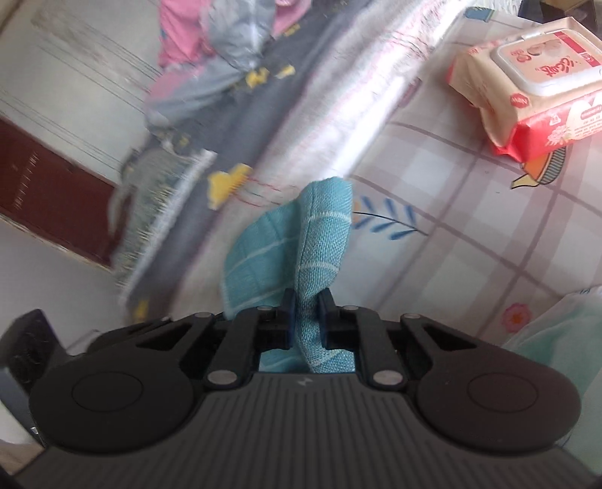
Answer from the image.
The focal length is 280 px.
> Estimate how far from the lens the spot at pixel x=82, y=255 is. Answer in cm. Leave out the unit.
214.6
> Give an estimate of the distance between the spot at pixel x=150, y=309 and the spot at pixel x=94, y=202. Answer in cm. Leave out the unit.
265.8
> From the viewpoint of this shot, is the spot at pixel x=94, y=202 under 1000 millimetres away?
No
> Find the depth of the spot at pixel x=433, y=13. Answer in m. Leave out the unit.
0.253
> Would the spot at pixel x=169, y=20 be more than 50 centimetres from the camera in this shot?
Yes
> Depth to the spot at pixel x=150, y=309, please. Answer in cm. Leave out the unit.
30.8
